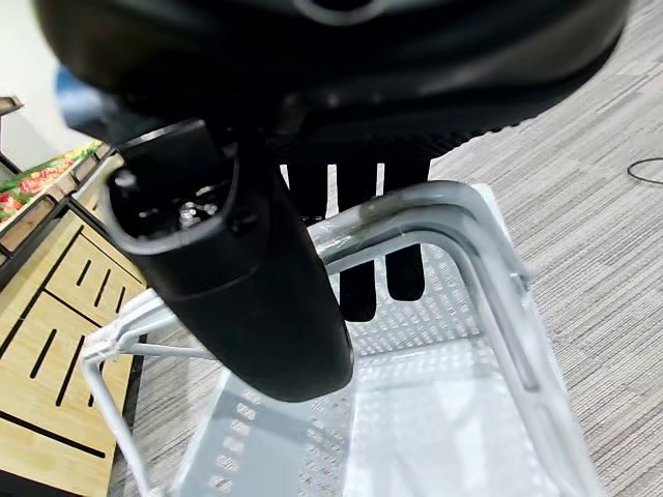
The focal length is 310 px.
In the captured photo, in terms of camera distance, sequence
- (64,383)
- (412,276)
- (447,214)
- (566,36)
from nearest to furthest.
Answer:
(566,36)
(447,214)
(412,276)
(64,383)

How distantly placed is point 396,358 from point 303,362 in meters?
0.337

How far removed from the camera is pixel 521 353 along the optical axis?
8.9cm

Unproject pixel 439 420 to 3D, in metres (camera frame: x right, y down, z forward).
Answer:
(0.110, 0.164, 0.315)

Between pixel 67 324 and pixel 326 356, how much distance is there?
131.3cm

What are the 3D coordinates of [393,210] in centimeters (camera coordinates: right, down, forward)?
(1.8, -1.4, 8.8)

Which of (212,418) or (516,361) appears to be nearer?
(516,361)

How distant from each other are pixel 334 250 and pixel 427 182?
0.109ft

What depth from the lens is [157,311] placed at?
0.160 m

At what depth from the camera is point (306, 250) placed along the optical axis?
6.2cm

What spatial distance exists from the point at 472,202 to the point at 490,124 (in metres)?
0.031

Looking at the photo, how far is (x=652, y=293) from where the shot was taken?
0.609 m

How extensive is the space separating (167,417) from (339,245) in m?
1.241

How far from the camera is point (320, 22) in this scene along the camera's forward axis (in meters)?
0.043

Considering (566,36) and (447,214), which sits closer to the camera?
(566,36)

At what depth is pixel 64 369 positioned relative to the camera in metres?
0.927

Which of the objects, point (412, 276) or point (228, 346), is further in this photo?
point (412, 276)

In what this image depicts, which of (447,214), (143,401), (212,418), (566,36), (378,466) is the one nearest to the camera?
(566,36)

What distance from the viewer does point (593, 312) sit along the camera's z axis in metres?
0.643

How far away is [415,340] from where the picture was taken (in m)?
0.375

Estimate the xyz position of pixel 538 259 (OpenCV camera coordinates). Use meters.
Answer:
(0.530, 0.003, 0.796)

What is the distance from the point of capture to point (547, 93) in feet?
0.171

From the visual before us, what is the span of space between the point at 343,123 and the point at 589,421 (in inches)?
27.88
